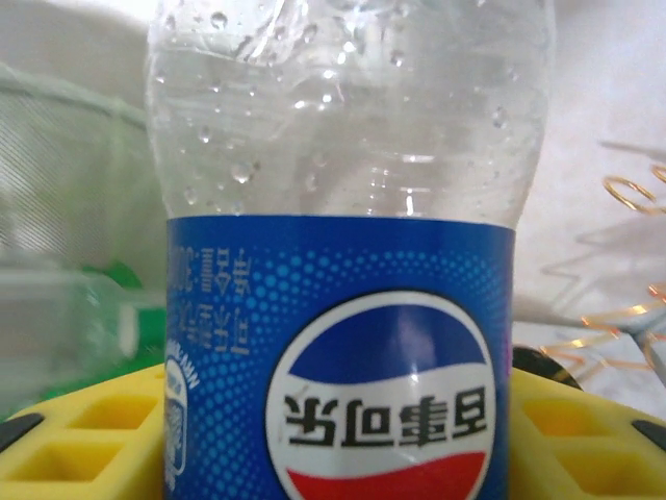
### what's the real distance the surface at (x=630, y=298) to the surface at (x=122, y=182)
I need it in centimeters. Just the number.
75

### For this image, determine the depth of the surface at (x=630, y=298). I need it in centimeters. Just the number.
66

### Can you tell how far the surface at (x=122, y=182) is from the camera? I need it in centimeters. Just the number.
28

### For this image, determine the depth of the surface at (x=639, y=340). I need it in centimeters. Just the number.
71

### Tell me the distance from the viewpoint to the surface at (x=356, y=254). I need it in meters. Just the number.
0.05

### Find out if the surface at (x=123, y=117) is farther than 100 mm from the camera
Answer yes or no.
Yes.

